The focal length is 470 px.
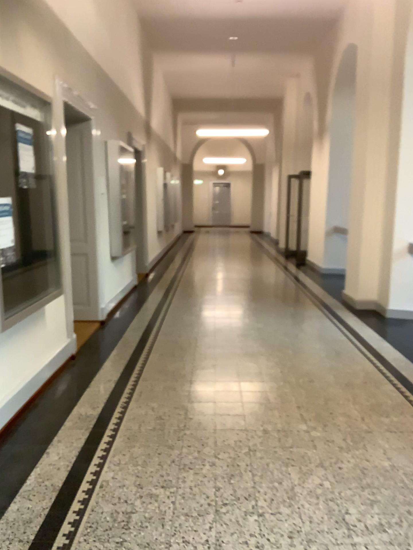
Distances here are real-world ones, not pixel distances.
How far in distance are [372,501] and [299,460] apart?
1.51ft

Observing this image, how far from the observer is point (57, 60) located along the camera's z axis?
159 inches

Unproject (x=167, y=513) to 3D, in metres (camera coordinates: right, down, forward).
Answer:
(-0.18, 1.13, 2.21)

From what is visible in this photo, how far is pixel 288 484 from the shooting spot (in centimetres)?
243

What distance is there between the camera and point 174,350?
4.52 m

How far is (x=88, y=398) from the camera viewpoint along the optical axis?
343 centimetres

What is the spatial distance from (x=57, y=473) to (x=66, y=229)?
205 centimetres

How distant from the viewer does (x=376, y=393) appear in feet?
11.7

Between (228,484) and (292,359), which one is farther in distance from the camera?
(292,359)

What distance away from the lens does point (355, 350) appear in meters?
4.54

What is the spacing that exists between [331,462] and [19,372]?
6.93 feet

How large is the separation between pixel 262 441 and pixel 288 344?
6.38 feet

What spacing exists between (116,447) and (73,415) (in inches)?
21.2

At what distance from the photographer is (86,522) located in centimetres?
214

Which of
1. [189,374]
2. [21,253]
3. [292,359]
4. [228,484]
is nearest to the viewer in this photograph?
[228,484]

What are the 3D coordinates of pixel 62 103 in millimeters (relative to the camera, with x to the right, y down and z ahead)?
(-1300, -1551, 4198)

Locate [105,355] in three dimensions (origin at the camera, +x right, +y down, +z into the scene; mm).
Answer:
(-950, 752, 4379)

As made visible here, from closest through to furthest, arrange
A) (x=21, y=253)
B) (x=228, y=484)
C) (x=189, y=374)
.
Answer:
(x=228, y=484), (x=21, y=253), (x=189, y=374)

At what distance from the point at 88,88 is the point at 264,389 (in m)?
3.51

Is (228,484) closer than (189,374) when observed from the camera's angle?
Yes

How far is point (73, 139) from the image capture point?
484 cm

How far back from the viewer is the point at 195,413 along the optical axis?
3.23m
